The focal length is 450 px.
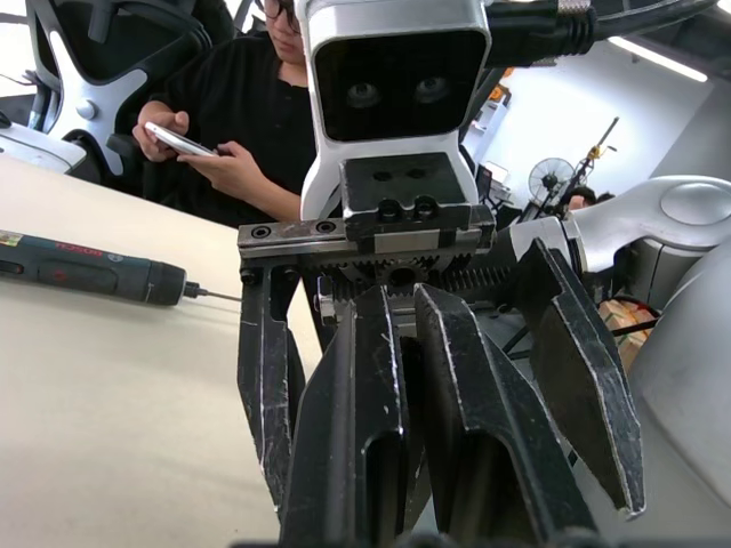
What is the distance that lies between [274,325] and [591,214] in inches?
10.24

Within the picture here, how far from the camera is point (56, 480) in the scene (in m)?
0.23

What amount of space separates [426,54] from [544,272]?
0.07 meters

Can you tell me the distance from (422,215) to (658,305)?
23.8 cm

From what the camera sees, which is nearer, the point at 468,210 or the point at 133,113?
the point at 468,210

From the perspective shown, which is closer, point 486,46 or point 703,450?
point 486,46

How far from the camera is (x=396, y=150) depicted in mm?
134

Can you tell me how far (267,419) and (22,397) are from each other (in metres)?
0.26

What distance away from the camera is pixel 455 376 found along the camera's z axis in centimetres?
6.4

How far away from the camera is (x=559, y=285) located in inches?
4.84

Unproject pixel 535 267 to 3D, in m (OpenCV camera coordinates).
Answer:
(0.052, -0.001, 0.139)

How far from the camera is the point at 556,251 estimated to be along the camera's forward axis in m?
0.14

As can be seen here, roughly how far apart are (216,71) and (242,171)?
0.26m

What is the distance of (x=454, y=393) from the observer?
62 millimetres

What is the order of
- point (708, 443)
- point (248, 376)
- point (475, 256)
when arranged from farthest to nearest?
point (708, 443)
point (475, 256)
point (248, 376)

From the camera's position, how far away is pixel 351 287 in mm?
140

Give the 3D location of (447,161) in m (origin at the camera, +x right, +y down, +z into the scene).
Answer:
(0.024, -0.032, 0.133)

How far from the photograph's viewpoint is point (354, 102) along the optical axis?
0.12 m

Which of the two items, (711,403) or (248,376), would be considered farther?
(711,403)

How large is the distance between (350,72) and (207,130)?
94.8 centimetres

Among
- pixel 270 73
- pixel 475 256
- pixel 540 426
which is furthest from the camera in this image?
pixel 270 73

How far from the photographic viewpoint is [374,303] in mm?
79

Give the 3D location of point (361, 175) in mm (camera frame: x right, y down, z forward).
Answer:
(-1, -27, 129)
